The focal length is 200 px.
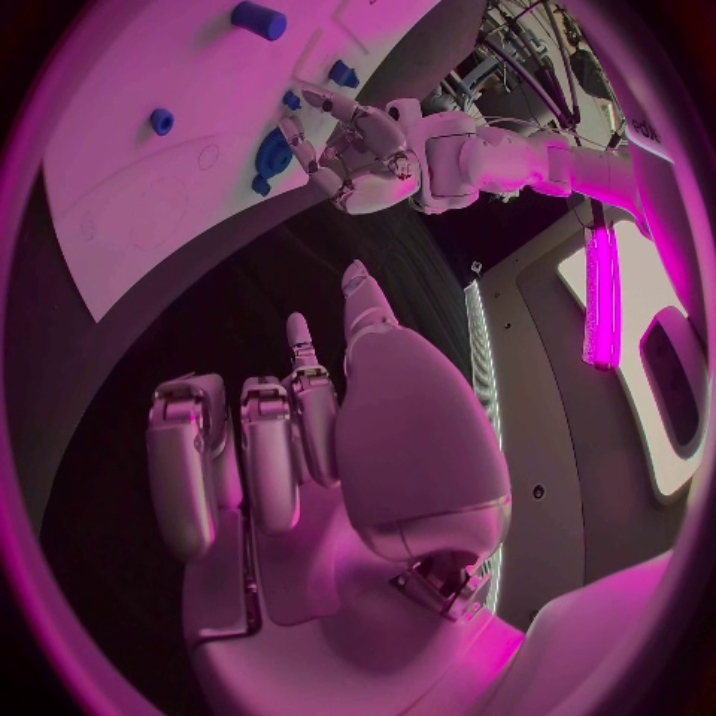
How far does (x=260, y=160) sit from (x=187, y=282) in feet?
0.57

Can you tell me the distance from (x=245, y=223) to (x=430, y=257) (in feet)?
6.92

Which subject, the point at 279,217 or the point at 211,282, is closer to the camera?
the point at 211,282

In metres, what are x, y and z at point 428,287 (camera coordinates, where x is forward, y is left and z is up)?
(1.725, -0.686, 0.504)

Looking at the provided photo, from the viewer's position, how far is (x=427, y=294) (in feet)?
5.40

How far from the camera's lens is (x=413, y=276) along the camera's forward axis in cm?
155.2

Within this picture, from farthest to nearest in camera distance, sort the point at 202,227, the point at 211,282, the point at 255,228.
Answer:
the point at 255,228 > the point at 211,282 > the point at 202,227

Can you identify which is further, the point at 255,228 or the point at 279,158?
the point at 255,228

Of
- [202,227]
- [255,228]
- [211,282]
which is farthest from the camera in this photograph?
[255,228]

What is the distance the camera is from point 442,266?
88.99 inches

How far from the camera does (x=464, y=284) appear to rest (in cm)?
273.5

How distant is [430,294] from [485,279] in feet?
5.13

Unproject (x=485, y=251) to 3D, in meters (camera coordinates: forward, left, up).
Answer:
(2.415, -1.916, 1.220)

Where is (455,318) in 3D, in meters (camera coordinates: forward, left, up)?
(2.065, -1.136, 0.336)

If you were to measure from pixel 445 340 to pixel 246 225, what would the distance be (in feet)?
5.56

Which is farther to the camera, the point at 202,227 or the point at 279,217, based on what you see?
the point at 279,217

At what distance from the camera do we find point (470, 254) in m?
2.47

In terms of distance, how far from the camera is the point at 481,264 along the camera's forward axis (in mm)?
2535

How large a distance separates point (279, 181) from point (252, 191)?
0.217ft

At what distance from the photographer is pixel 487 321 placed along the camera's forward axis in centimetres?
216.9

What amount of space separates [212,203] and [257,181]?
6.7 cm

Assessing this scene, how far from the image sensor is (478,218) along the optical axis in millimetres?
2189

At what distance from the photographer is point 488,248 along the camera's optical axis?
238.2 cm
